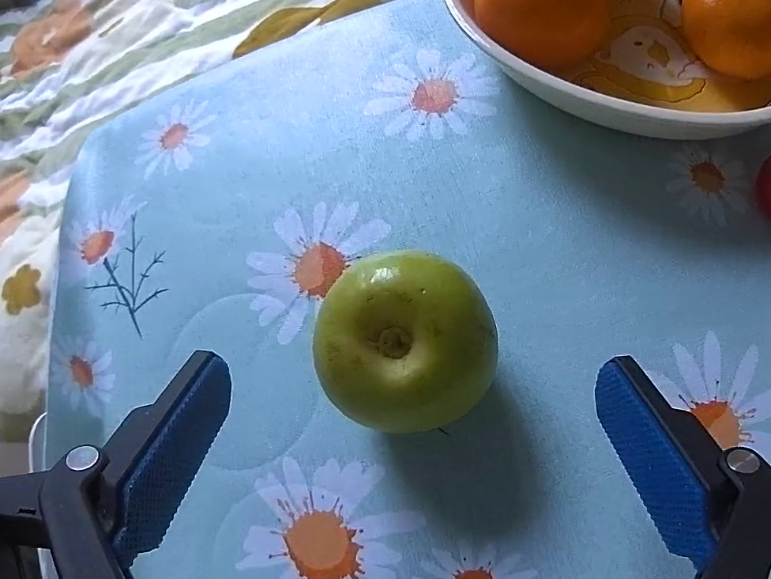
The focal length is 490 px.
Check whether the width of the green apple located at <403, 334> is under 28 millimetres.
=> nope
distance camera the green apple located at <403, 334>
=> 121 millimetres, roughly.
